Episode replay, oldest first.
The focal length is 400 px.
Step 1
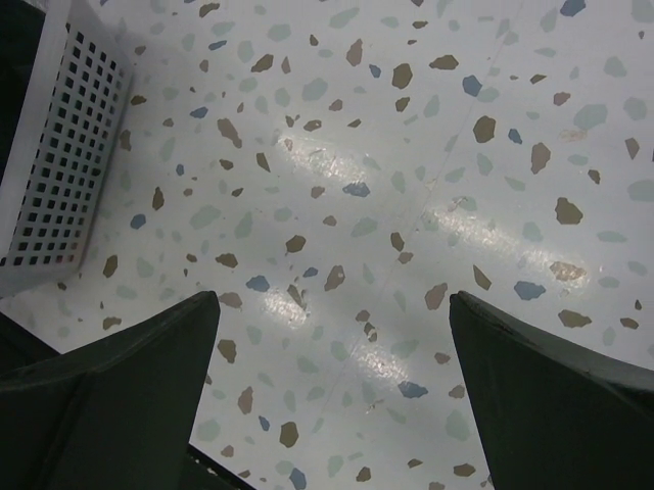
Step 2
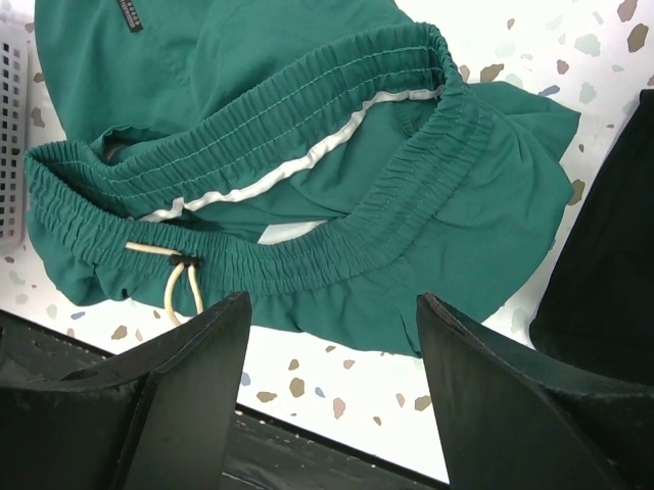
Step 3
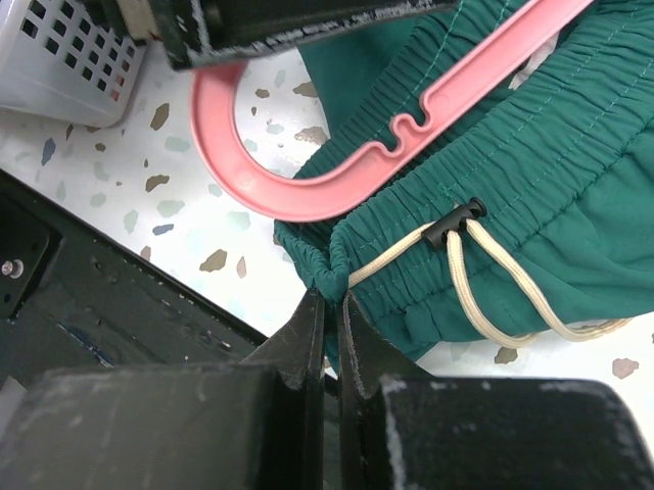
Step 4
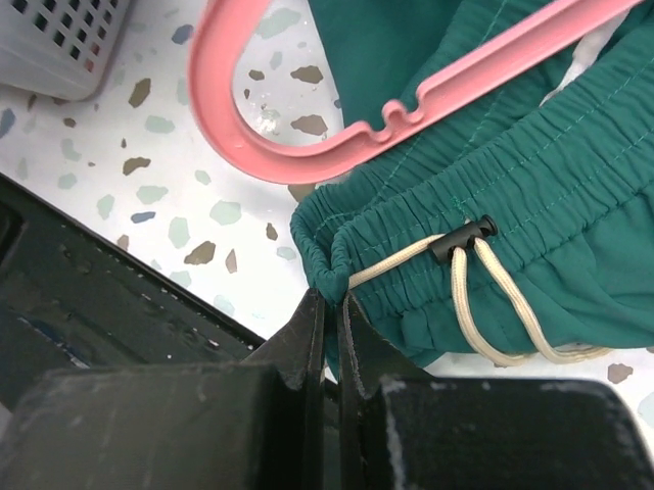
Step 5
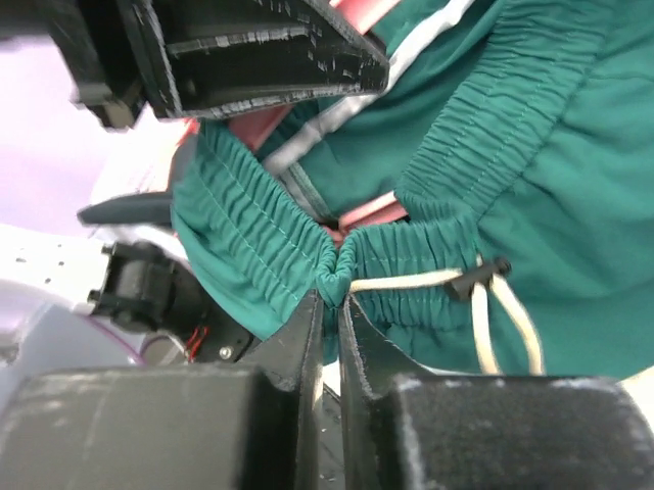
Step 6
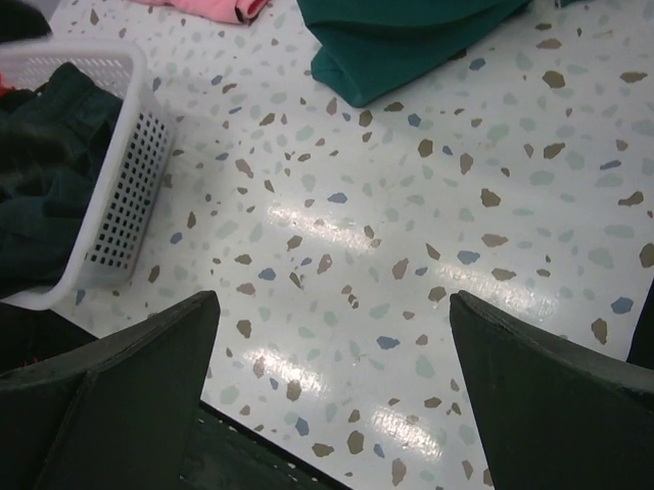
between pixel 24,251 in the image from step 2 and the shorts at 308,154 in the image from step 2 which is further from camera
pixel 24,251 in the image from step 2
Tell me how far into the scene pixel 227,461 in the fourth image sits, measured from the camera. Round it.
about 3 cm
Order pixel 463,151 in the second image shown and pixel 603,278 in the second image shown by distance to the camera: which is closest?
pixel 463,151 in the second image shown
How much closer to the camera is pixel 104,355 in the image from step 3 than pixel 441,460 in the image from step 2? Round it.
9 cm
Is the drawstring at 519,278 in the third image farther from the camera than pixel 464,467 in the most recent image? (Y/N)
N
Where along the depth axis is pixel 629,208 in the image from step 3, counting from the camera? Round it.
about 14 cm
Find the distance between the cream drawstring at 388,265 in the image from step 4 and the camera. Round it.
about 15 cm
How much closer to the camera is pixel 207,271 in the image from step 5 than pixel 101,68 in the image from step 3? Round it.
5 cm
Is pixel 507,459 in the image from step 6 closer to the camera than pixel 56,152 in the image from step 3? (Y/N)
Y
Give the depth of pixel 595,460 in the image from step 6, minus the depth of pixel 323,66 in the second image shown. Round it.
-17 cm
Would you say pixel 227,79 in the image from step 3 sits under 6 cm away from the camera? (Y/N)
N
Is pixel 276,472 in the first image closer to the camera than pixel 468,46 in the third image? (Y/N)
N
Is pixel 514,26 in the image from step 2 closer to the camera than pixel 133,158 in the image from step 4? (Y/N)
N
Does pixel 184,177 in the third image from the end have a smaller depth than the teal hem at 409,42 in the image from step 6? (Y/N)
Y
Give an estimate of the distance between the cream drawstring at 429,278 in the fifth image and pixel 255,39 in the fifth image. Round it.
about 11 cm
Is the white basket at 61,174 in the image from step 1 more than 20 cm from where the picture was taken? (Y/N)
Y
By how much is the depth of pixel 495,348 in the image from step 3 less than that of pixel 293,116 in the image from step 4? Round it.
4 cm
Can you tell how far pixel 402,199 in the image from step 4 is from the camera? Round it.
about 16 cm
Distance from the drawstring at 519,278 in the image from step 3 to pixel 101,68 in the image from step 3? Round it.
about 26 cm
